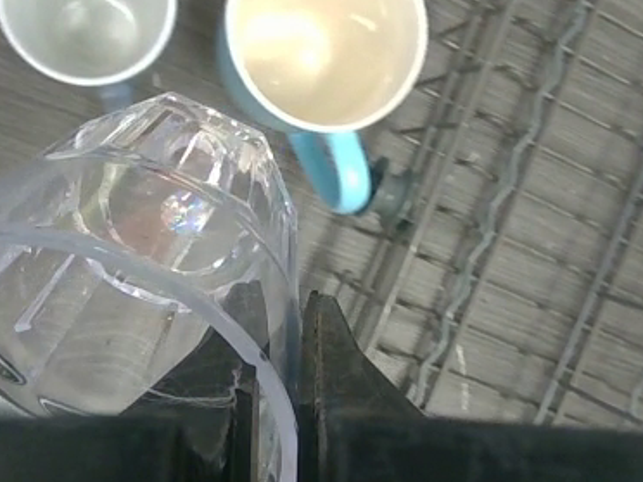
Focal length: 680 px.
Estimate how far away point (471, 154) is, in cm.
39.0
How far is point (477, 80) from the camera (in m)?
0.38
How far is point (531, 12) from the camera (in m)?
0.39
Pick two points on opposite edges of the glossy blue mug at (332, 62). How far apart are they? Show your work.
Physical size ≈ 7.8 cm
Endpoints: (224, 20), (409, 92)
Size in the image = √((409 - 224)² + (92 - 20)²) = 199 px
